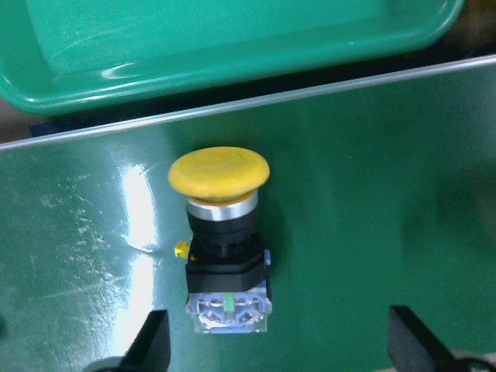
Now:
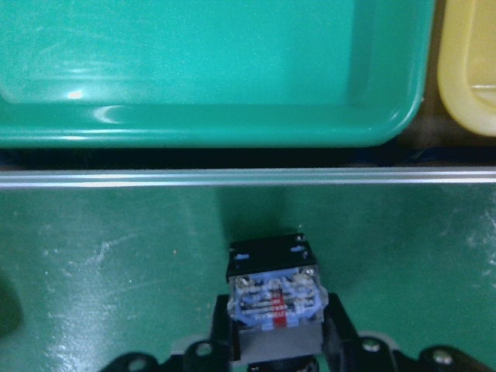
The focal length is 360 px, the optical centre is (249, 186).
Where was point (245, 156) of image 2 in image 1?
[287, 89]
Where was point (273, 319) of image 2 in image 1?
moved
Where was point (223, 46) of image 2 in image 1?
out of view
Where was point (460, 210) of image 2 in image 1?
out of view
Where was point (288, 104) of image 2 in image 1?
[324, 25]
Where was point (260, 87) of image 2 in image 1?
[292, 13]
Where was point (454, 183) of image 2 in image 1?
out of view
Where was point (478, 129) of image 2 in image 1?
out of view
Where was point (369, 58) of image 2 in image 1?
out of view
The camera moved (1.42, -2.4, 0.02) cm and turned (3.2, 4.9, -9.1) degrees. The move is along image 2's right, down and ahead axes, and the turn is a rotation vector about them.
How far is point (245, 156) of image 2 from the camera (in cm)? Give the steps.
Same point in image 1: (287, 89)
Lens distortion: small
Corrected for the turn = (287, 89) rotated by (-3.2, -4.9, 9.1) degrees = (269, 115)
Disparity in y = 115 - 156 = -41 px
Pixels from centre = 115 - 186 = -71 px
Depth = (focal length * move down - pixels from centre * move ahead) / disparity = (360 * (-2.4) - (-71) * 0.02) / (-41) = (-864 - (-1.42)) / (-41) = -862.58 / (-41) = 21.0 cm
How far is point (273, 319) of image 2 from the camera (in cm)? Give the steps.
Same point in image 1: it moved, so can't triangulate
Depth by eye ~ 12.8 cm
